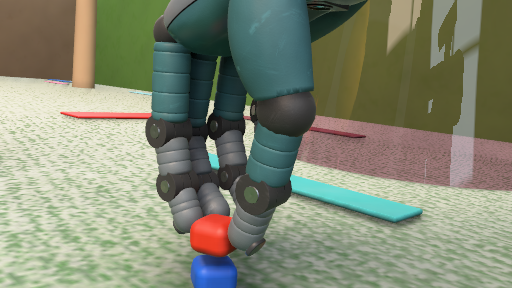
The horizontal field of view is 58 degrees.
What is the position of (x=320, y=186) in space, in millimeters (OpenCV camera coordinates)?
(61, 40, 431)

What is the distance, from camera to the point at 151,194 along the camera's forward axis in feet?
1.232

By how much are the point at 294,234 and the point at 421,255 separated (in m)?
0.081

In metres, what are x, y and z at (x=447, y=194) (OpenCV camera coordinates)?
(0.201, 0.053, 0.481)

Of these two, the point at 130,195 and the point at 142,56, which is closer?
the point at 130,195

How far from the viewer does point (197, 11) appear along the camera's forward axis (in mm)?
182

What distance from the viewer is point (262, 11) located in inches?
6.17

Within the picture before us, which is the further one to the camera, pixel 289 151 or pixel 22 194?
pixel 22 194

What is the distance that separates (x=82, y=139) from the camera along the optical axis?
62.6 cm

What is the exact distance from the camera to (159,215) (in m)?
0.322

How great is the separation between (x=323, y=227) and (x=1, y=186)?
25.1 centimetres

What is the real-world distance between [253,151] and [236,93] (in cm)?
6.6

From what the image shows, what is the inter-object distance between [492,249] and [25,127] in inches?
25.21

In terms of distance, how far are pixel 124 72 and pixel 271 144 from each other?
3326 mm

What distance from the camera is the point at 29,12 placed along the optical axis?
3.505 meters

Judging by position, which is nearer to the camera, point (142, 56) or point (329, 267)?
point (329, 267)

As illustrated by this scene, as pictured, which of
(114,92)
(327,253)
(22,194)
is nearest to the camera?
(327,253)

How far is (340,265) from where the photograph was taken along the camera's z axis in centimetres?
26.0

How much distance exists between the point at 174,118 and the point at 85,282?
0.086m

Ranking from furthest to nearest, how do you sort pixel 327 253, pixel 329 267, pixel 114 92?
pixel 114 92 > pixel 327 253 > pixel 329 267

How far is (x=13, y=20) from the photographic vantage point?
11.267ft

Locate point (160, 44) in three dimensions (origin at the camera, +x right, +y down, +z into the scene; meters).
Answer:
(-0.042, -0.044, 0.202)

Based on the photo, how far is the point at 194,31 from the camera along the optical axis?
0.189 meters
